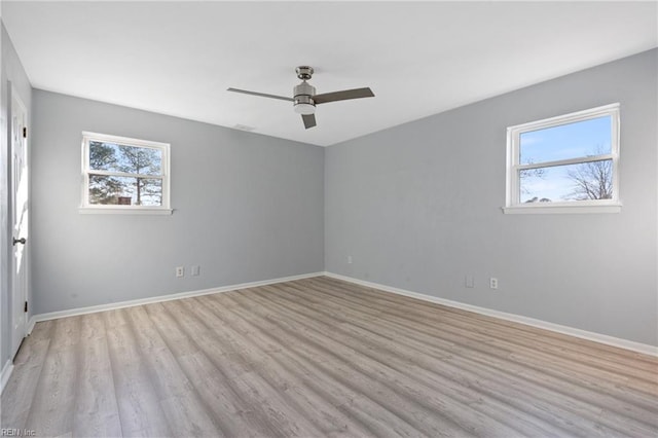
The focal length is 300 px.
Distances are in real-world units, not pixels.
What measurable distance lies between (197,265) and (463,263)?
3.85 meters

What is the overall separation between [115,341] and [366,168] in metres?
4.26

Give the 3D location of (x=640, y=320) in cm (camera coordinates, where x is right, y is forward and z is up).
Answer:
(278, 271, -90)

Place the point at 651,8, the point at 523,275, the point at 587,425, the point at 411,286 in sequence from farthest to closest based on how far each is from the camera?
the point at 411,286 → the point at 523,275 → the point at 651,8 → the point at 587,425

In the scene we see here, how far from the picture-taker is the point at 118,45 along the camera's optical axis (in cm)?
259

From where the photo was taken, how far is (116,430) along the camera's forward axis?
1.69 meters

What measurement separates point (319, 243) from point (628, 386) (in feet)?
15.5

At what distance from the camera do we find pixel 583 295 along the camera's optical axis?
3.02 meters

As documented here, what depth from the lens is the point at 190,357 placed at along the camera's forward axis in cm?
260

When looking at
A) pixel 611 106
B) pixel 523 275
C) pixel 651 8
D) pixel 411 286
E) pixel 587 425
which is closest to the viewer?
pixel 587 425

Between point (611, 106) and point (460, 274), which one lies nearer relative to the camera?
point (611, 106)

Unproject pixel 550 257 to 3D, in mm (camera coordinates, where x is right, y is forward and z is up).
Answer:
(2368, 3240, -412)

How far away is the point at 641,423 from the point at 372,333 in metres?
1.94

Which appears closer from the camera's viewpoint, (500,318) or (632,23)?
(632,23)

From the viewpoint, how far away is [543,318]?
3.29 m

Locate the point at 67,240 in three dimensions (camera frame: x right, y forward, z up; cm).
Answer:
(-315, 365, -25)

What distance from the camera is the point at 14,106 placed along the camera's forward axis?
2.59m

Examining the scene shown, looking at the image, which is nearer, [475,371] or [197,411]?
[197,411]

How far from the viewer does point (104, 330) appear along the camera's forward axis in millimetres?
3199

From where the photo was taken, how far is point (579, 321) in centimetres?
305

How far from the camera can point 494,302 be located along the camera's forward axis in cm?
369

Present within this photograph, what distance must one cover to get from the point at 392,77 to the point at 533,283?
2723 millimetres

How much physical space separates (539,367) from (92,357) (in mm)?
3706
